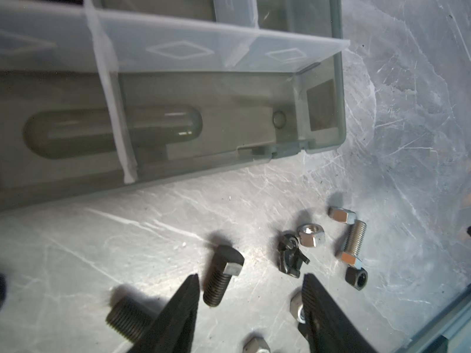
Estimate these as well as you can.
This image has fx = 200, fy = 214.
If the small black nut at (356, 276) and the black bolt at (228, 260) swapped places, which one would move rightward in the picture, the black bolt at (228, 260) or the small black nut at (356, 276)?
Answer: The black bolt.
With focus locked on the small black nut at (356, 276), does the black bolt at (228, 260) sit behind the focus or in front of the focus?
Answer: In front of the focus.
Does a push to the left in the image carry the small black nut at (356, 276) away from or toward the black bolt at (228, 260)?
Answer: Toward.
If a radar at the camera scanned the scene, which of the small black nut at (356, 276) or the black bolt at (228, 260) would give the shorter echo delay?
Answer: The black bolt.
